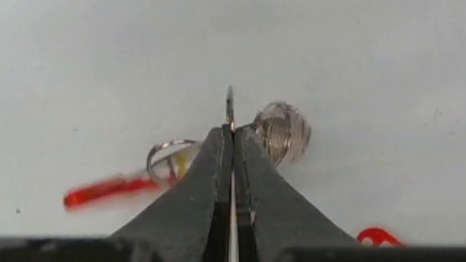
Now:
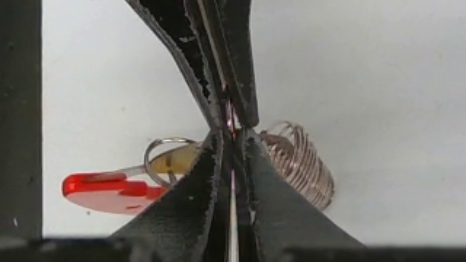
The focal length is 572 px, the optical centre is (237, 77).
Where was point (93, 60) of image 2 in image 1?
[10, 57]
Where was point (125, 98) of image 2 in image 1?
[47, 92]
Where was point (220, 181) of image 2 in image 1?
on the gripper
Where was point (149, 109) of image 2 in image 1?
[72, 101]
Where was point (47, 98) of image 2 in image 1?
out of view
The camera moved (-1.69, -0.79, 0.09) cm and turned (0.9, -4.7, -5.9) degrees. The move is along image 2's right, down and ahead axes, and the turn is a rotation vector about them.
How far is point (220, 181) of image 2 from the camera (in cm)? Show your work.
Same point in image 1: it moves with the camera, so can't triangulate
Estimated depth ≈ 10.5 cm
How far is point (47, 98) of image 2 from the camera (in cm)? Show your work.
Same point in image 1: out of view, so can't triangulate
Estimated depth ≈ 31.3 cm
